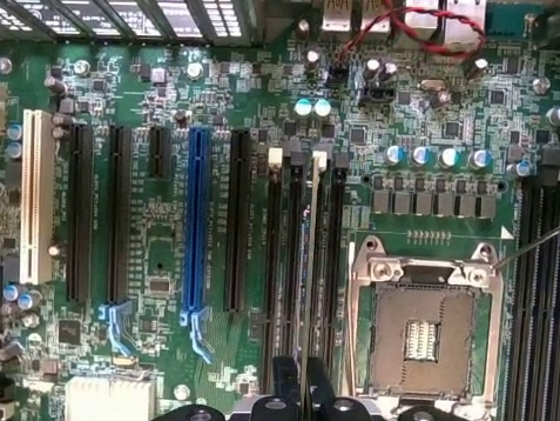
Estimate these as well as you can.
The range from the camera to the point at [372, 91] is 225 mm.
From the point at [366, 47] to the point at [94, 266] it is 176 mm.
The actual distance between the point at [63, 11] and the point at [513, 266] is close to 242 mm.
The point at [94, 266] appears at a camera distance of 234 mm.
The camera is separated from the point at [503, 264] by 222 mm.
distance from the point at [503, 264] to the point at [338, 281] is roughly 78 mm
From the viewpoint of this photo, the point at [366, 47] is 234 mm away.
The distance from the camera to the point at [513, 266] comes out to 232 mm.
